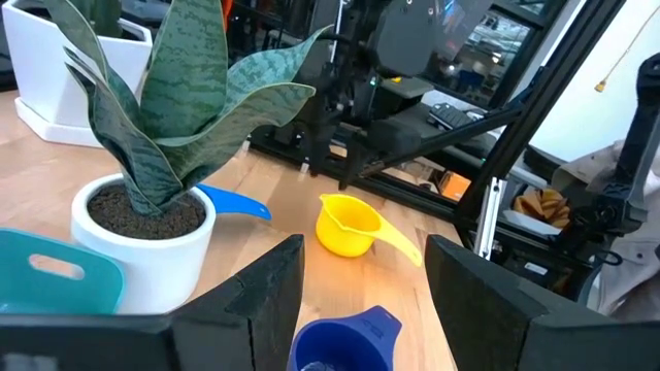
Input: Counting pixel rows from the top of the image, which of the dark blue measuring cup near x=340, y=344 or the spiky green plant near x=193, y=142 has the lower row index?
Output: the spiky green plant
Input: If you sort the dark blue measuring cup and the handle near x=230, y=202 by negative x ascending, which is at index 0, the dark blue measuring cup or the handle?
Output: the dark blue measuring cup
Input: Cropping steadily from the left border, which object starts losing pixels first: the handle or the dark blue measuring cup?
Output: the handle
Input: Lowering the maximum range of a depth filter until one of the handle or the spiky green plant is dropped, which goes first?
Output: the handle
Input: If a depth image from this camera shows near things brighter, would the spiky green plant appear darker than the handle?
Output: no
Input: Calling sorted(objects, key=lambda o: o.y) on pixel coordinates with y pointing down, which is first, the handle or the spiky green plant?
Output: the spiky green plant
